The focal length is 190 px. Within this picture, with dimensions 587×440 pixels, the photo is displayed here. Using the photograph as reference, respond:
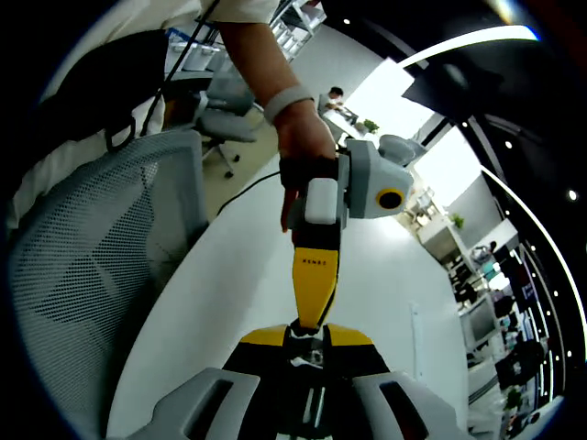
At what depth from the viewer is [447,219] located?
127.13 inches

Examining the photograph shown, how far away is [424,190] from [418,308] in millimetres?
4577

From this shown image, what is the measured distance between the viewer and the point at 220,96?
1.339m

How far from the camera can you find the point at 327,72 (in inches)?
119.49

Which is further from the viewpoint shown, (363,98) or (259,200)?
(363,98)

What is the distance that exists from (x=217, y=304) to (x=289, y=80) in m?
0.315

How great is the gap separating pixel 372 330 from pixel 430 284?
21.23 inches

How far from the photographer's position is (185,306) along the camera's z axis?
210mm

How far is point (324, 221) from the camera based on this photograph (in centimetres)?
12.7

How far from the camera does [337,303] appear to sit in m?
0.363

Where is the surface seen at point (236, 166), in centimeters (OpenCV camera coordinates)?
(-62.7, -63.6, 169.8)

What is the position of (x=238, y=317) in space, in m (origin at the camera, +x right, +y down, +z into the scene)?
(-0.090, 0.118, 0.244)

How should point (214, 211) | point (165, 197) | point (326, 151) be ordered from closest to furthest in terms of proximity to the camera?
point (326, 151), point (165, 197), point (214, 211)

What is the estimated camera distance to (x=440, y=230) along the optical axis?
3164 mm

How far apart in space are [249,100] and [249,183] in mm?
1576

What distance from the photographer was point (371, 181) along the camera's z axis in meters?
0.163
